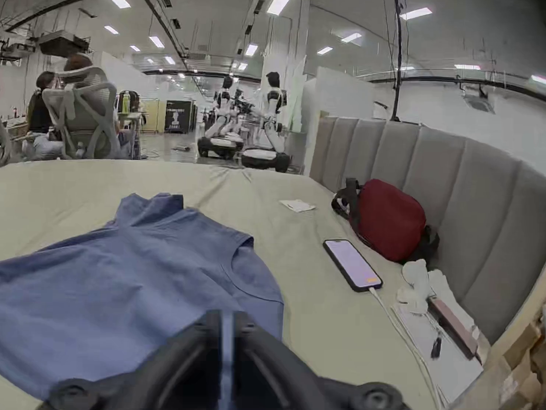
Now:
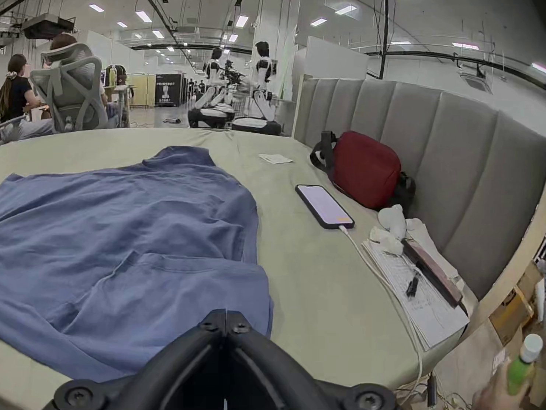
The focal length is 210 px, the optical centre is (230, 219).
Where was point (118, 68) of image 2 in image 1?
[132, 94]
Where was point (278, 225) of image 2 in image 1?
[313, 293]
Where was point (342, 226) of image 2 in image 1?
[371, 288]
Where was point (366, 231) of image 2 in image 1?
[393, 291]
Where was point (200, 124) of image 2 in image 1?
[210, 153]
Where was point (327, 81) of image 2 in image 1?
[345, 120]
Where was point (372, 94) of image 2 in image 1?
[395, 138]
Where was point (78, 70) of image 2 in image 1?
[92, 94]
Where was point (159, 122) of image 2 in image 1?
[169, 149]
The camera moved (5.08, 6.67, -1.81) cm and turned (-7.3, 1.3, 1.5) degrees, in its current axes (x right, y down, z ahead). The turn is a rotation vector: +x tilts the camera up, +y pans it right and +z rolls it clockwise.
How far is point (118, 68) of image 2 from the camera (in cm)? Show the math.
In image 1: (132, 94)
Lens distortion: too large to triangulate
Depth ≈ 157.5 cm
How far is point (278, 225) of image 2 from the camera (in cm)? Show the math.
In image 1: (313, 293)
Lens distortion: too large to triangulate
Depth ≈ 34.8 cm
